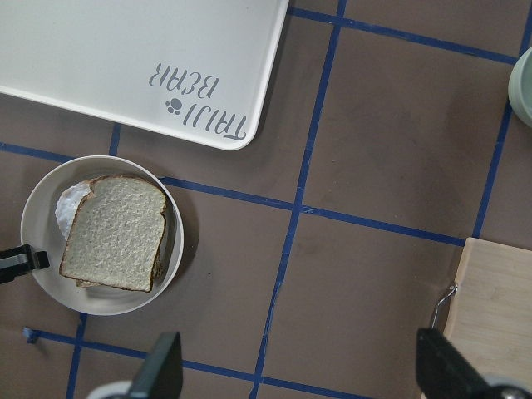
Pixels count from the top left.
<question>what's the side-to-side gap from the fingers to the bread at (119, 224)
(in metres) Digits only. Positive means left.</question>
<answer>+0.195</answer>
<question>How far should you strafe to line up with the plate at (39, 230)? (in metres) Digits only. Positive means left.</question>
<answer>+0.300</answer>
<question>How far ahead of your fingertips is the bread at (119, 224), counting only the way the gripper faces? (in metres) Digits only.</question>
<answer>0.314</answer>
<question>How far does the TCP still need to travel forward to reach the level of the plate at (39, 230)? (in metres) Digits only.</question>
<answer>0.323</answer>
